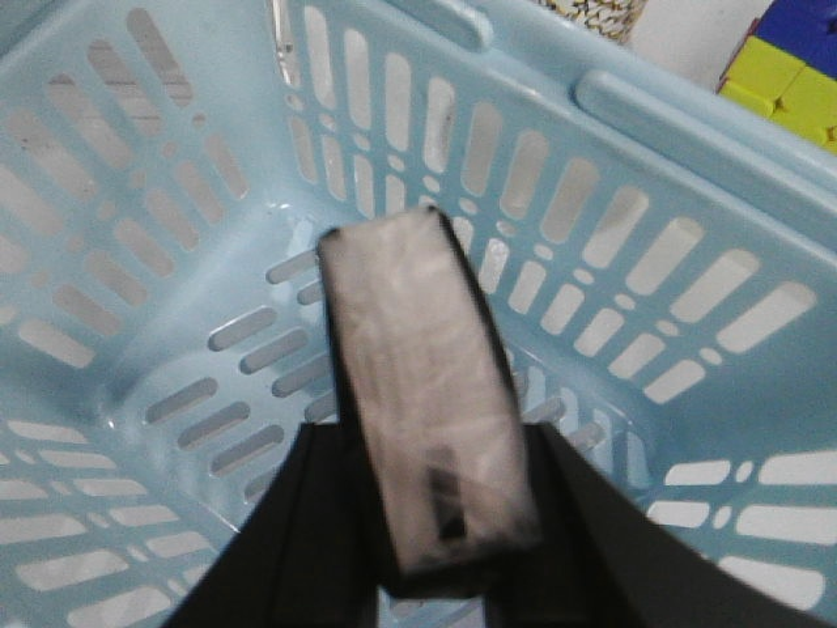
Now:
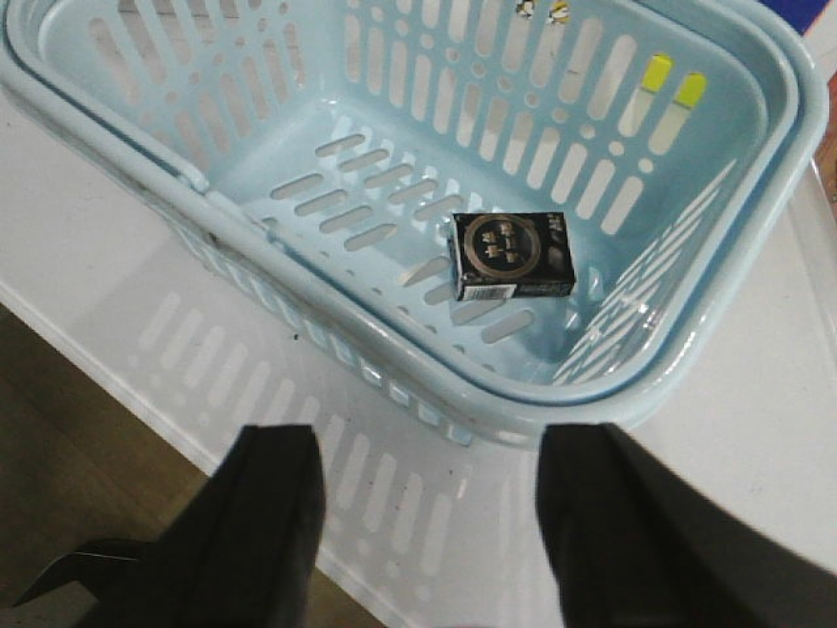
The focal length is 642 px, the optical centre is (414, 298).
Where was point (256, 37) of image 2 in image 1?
[163, 165]
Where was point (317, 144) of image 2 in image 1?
[268, 265]
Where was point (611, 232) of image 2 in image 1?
[657, 400]
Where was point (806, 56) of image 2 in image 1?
out of view
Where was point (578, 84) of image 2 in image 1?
[612, 252]
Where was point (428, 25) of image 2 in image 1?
[396, 146]
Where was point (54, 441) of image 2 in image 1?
hidden
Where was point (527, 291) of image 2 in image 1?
hidden
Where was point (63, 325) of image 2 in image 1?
out of view
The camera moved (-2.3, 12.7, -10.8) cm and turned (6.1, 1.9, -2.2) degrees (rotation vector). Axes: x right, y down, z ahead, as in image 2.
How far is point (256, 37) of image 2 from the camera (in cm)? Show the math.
Match in image 1: (163, 165)
Lens distortion: small
With the camera's turn undone = (163, 165) rotated by (-6.1, -1.9, 2.2) degrees = (147, 224)
Shift in y = 224 - 37 = 187 px
Pixels from centre = 224 - 298 = -74 px
Depth = (focal length * move down - pixels from centre * move ahead) / shift = (642 * 12.7 - (-74) * (-10.8)) / 187 = (8153.4 - 799.2) / 187 = 7354.2 / 187 = 39.3 cm
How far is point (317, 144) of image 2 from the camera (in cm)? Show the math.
Match in image 1: (268, 265)
Lens distortion: small
With the camera's turn undone = (268, 265) rotated by (-6.1, -1.9, 2.2) degrees = (246, 327)
Shift in y = 327 - 144 = 183 px
Pixels from centre = 327 - 298 = 29 px
Depth = (focal length * move down - pixels from centre * move ahead) / shift = (642 * 12.7 - 29 * (-10.8)) / 183 = (8153.4 - (-313.2)) / 183 = 8466.6 / 183 = 46.3 cm
